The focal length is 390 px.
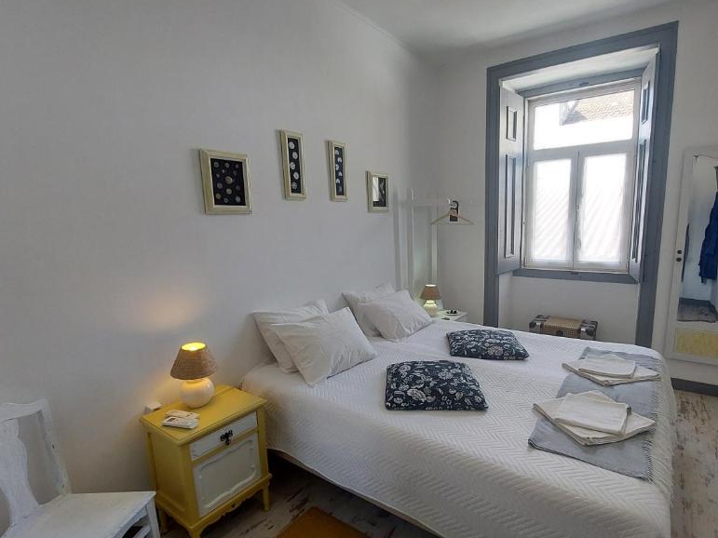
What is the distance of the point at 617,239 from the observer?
3.46m

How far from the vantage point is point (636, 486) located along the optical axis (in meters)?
1.14

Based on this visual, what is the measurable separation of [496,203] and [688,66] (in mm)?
1588

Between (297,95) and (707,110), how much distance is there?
2.83 m

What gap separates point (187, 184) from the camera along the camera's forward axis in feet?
6.46

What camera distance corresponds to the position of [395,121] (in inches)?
132

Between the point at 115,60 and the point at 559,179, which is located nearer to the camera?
the point at 115,60

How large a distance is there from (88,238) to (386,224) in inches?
83.7

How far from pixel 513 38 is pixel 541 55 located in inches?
10.6

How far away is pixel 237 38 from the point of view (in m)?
2.17

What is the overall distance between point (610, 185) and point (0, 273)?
4164 millimetres

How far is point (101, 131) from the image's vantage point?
169 cm

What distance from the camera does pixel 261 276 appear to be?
232cm

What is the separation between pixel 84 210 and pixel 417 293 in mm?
2715

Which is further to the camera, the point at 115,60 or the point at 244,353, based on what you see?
the point at 244,353

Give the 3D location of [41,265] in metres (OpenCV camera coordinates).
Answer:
(-1.19, -0.01, 1.54)

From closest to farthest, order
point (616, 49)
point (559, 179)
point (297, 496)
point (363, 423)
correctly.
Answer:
point (363, 423), point (297, 496), point (616, 49), point (559, 179)

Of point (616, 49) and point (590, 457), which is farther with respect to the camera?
point (616, 49)

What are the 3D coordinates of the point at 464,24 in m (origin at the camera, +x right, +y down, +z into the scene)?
(0.82, -1.85, 3.04)

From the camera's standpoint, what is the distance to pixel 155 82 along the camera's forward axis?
1.86m

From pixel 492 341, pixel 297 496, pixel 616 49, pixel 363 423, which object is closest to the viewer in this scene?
pixel 363 423

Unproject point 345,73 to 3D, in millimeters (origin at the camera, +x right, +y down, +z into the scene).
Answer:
(-79, -1366, 2840)

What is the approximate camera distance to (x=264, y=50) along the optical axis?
90.9 inches
